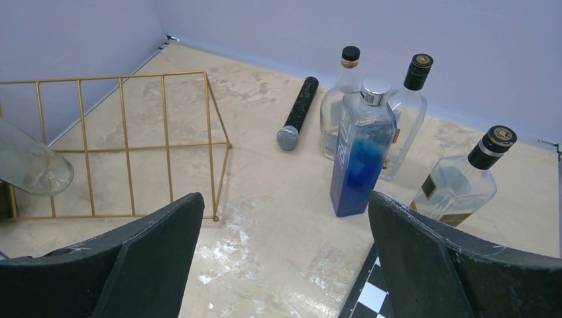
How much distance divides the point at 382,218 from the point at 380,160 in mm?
308

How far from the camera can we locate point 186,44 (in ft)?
3.113

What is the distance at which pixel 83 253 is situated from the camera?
0.242 feet

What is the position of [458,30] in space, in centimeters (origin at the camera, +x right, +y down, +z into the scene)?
(34.4, -26.5, 56.7)

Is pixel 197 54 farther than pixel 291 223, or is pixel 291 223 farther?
pixel 197 54

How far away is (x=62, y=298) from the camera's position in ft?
0.207

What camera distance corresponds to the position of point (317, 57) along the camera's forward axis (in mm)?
773

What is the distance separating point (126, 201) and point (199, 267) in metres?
0.234

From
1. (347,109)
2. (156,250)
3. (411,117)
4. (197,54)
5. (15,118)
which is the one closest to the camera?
(156,250)

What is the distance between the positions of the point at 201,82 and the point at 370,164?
594 millimetres

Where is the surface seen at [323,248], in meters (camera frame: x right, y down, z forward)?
(0.070, 0.160, 0.540)

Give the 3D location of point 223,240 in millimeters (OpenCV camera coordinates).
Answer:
(-122, 151, 559)

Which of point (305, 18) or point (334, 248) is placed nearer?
point (334, 248)

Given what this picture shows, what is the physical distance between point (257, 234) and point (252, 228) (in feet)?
0.049

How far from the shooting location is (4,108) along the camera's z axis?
0.662m

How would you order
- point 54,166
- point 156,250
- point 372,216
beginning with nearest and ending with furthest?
1. point 156,250
2. point 372,216
3. point 54,166

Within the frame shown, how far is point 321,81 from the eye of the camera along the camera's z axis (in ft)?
2.633

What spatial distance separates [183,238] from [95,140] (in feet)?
2.462

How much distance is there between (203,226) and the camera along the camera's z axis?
57.8cm

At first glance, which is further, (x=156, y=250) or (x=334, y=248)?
(x=334, y=248)

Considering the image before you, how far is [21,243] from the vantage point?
579 millimetres

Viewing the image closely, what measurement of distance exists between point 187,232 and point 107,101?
845mm

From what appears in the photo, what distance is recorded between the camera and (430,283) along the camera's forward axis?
7.5 cm
